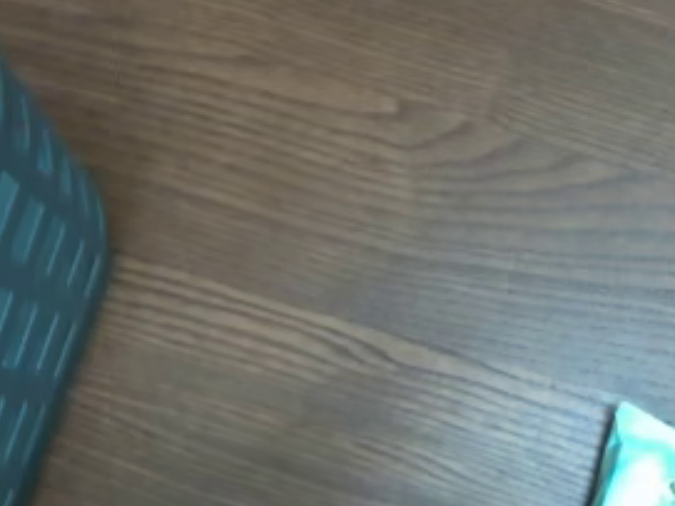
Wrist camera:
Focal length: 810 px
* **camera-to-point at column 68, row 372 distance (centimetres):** 41.2
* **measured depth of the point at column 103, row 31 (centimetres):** 46.8
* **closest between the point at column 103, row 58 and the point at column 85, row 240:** point at column 85, row 240
